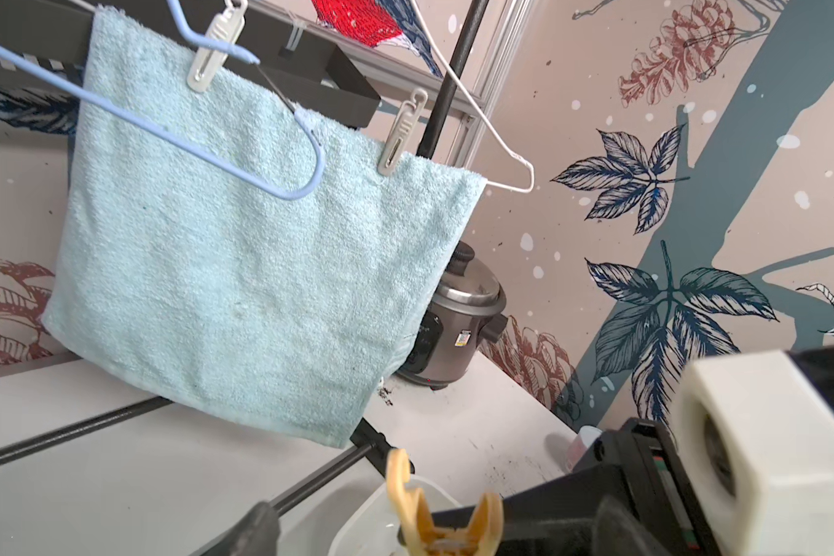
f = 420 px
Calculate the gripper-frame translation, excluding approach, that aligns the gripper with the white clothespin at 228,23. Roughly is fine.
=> left by 13 cm, up by 11 cm
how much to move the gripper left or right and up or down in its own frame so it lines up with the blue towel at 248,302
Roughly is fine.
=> left by 18 cm, down by 11 cm
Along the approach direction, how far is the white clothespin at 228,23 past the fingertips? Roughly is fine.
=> 25 cm
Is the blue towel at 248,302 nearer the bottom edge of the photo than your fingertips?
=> no
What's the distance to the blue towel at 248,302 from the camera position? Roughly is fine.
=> 40 cm
